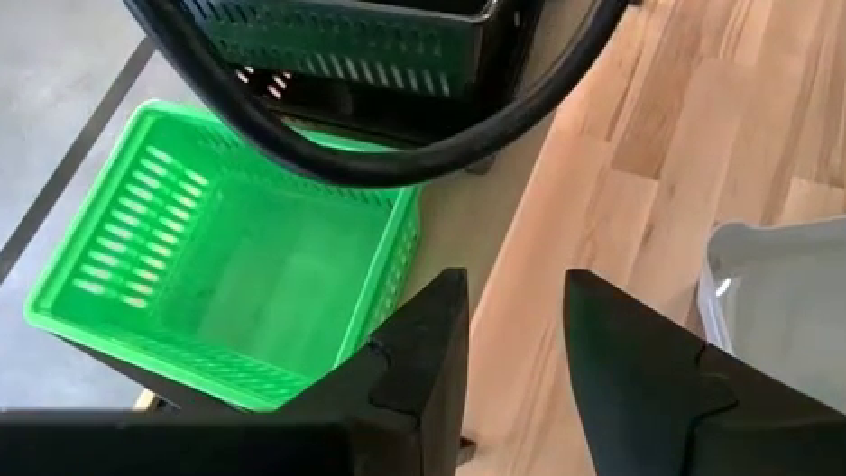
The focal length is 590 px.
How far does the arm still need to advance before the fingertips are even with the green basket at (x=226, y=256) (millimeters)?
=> 189
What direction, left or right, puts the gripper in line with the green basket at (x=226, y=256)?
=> left
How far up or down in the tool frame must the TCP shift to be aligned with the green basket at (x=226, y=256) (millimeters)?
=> down: 83
